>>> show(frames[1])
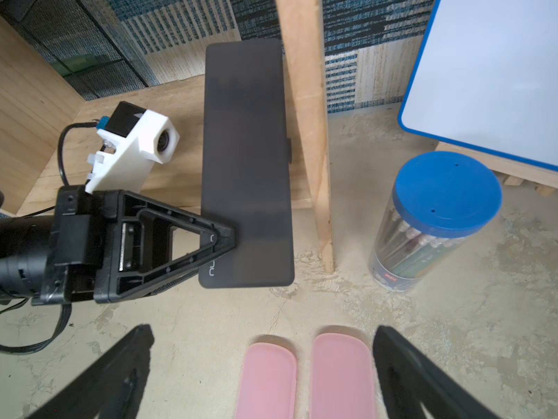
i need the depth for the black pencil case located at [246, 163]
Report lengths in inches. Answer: Roughly 7.5 inches from the viewpoint.
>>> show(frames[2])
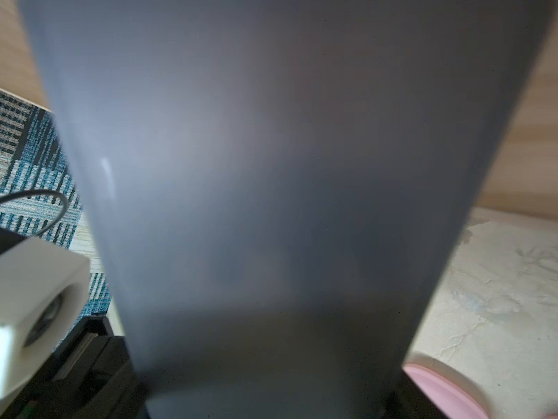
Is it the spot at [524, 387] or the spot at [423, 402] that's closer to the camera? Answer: The spot at [423, 402] is closer to the camera.
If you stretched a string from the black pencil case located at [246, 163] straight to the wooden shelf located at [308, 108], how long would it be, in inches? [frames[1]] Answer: ~3.2 inches
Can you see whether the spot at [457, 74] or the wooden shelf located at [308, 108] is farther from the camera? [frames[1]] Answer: My answer is the spot at [457, 74].
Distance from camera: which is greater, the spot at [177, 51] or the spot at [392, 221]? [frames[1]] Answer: The spot at [177, 51] is further.
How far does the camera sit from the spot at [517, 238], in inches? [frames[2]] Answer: I'd say 9.1 inches.
